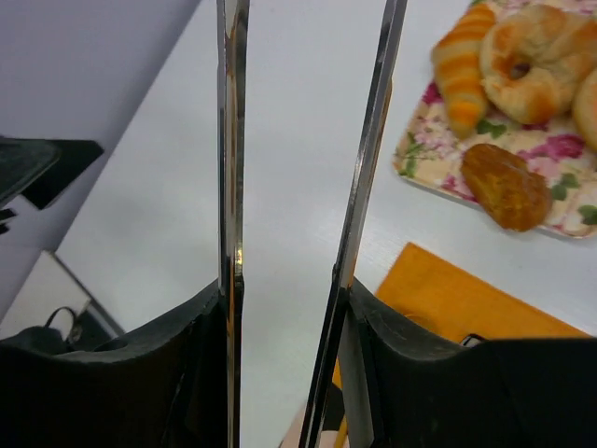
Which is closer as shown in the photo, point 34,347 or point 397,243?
point 397,243

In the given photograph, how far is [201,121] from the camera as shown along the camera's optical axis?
1.977ft

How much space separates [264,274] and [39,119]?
0.46m

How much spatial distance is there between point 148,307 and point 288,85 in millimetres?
390

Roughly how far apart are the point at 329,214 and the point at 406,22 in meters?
0.28

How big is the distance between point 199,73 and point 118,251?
1.091 ft

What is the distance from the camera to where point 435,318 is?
371mm

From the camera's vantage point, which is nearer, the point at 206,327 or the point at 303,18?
the point at 206,327

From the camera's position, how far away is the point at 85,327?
586 mm

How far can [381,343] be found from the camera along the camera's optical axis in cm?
7.6

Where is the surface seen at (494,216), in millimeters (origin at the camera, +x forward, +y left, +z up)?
(356, -189, 10)

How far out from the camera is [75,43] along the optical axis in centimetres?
58.5

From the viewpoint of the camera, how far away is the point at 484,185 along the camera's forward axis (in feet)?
1.18

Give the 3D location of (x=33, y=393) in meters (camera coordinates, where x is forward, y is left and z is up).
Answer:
(0.036, 0.026, -0.016)

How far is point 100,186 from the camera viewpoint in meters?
0.67

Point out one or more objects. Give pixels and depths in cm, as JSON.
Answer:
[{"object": "brown oblong pastry", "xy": [506, 185], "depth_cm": 34.0}]

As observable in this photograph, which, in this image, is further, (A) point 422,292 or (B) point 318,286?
(B) point 318,286

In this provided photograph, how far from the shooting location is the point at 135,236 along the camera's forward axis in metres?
0.60
